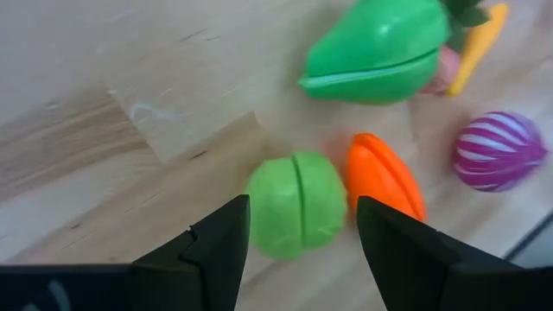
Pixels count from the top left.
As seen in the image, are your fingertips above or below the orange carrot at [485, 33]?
Below
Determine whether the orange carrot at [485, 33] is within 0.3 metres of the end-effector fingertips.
Yes
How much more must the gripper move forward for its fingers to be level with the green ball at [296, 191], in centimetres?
0.9 centimetres
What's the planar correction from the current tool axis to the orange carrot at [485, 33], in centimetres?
11.8 centimetres to the right / 7.0 centimetres up
